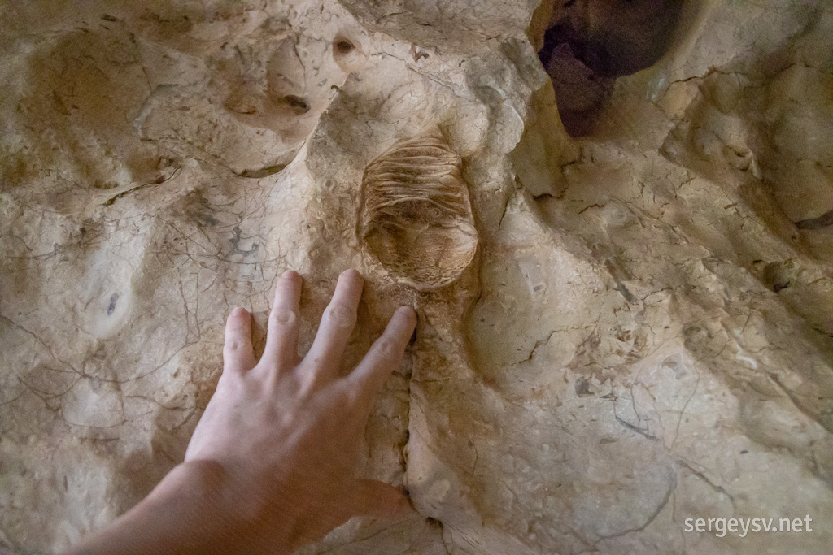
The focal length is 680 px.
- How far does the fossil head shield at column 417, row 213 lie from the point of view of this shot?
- ~53.9 centimeters
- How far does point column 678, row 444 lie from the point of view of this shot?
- ~48.2 centimeters
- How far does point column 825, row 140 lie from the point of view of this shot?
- ~63.5 centimeters
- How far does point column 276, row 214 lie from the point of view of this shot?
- ~55.3 centimeters
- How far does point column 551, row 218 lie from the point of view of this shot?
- ~55.0 centimeters
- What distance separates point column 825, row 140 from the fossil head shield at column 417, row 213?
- ~40.0 centimeters
